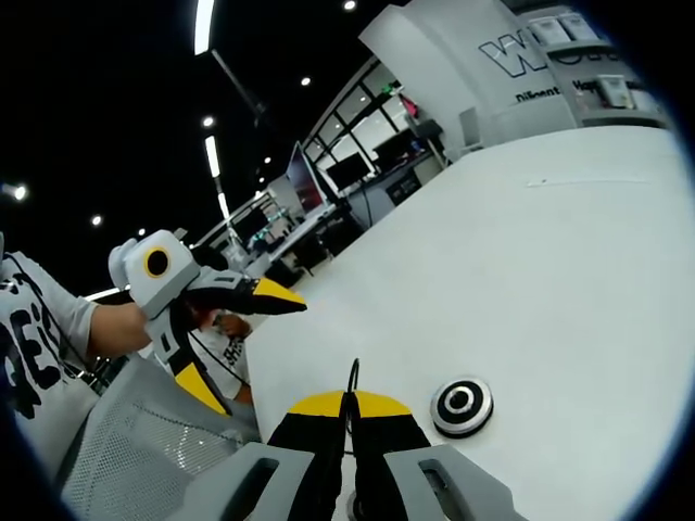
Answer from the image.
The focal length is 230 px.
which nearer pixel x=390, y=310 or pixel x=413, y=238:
pixel x=390, y=310
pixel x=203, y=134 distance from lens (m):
2.010
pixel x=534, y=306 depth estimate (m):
0.153
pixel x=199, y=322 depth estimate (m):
0.229
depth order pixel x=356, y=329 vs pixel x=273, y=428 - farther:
pixel x=356, y=329
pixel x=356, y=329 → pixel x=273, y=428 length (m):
0.165
